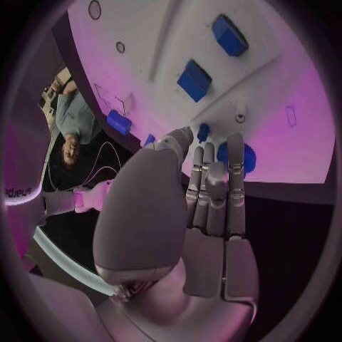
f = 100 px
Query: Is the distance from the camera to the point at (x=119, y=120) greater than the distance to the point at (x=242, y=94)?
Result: yes
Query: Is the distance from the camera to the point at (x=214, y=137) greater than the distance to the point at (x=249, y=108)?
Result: yes
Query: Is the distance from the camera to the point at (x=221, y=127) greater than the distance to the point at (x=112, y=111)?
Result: no
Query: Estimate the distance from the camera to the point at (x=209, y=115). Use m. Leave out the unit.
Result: 0.107
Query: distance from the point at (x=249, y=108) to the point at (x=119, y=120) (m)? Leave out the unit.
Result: 0.250
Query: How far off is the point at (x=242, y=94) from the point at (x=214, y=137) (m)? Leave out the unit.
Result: 0.072
